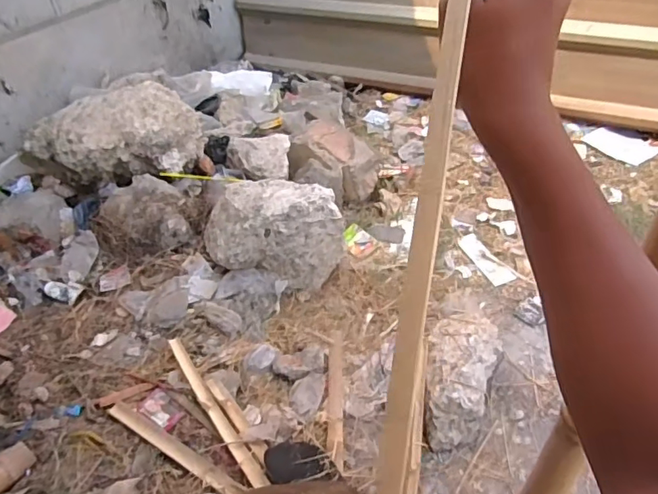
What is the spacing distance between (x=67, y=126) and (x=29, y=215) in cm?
25.4

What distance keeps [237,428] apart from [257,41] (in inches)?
69.73

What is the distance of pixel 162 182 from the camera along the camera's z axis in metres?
1.411

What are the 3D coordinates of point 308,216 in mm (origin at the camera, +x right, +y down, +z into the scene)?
(-48, -70, 1180)

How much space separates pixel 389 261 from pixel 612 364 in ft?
3.555

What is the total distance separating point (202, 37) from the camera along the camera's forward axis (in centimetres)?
203.9

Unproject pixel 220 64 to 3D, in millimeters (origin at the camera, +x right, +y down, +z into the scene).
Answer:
(-454, -765, 2147)

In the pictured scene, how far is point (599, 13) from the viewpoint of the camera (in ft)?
5.547

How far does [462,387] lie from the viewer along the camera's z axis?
96.2 cm

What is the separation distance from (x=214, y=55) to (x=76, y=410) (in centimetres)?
157.3

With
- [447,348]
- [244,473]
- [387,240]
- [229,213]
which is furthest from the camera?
[387,240]

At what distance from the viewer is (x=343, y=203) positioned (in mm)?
1485

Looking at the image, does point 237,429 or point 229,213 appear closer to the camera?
point 237,429

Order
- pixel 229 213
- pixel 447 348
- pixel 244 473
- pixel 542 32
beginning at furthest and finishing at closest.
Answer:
pixel 229 213 > pixel 447 348 > pixel 244 473 > pixel 542 32

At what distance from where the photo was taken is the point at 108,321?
3.933 ft

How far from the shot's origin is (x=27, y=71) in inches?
58.89

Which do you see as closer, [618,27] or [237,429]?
[237,429]

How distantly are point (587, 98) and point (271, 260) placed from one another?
142.2cm

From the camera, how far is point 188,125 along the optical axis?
1.463 meters

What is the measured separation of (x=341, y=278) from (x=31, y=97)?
1.085 metres

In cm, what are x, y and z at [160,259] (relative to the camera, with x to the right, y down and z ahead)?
(-42.8, 3.1, 130.4)

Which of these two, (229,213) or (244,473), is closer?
(244,473)

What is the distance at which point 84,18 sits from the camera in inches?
62.72
